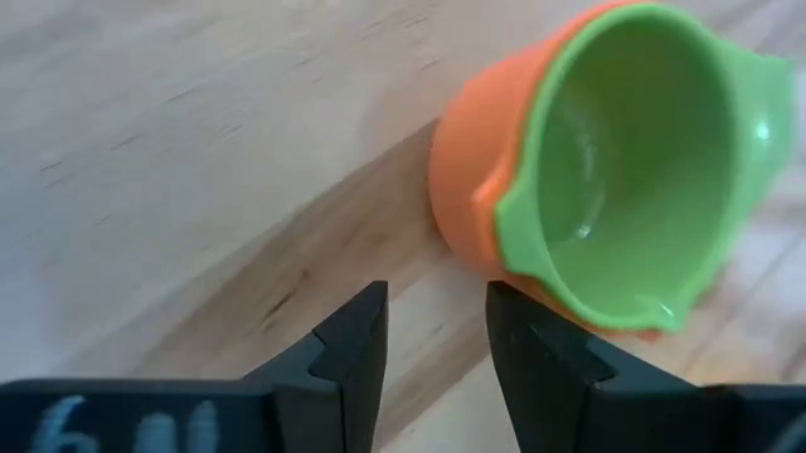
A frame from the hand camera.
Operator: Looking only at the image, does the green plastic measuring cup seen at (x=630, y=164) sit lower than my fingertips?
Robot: No.
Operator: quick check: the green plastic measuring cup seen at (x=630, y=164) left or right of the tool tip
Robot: Confirmed: right.
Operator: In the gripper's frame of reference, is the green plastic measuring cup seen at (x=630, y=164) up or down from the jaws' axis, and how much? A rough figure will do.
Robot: 0.03 m up relative to the gripper axis.
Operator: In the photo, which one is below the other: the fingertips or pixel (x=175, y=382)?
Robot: In the photo, pixel (x=175, y=382) is below the fingertips.
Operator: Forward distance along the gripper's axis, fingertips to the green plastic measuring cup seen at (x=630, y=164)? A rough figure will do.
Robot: Around 0.04 m to go.
